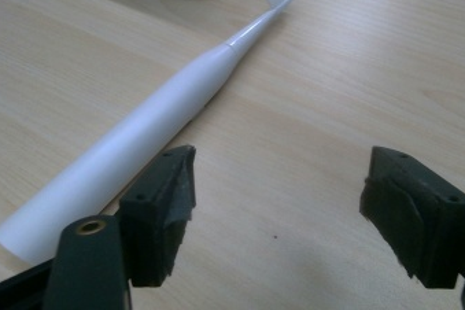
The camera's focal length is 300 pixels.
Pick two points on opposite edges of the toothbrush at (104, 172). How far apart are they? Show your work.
Physical size ~ 17.8 cm
Edge pixels: (13, 252), (256, 40)
Apparent size = sqrt((256 - 13)**2 + (252 - 40)**2) = 322 px
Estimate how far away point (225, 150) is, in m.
0.172
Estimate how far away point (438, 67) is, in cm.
20.9
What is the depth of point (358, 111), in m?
0.188
